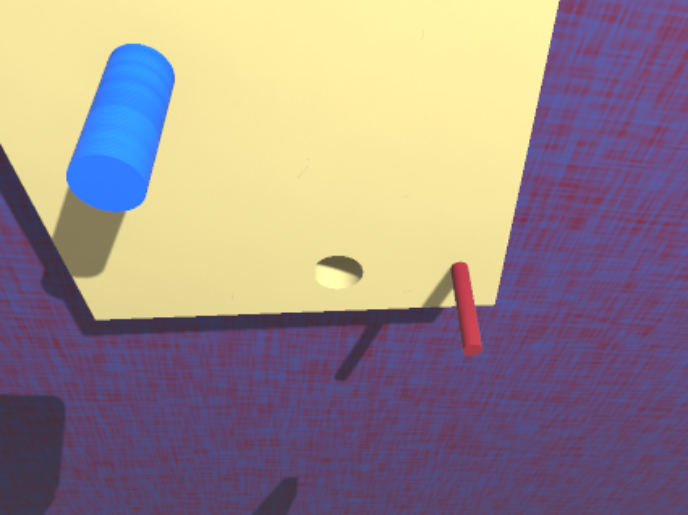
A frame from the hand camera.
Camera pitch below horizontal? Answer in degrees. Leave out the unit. 42
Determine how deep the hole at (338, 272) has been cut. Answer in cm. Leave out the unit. 1.2
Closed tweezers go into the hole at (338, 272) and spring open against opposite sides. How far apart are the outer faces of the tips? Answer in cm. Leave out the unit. 1.5
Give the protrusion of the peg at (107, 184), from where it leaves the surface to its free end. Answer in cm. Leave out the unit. 3.6
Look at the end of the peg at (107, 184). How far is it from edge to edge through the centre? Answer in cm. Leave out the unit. 1.4
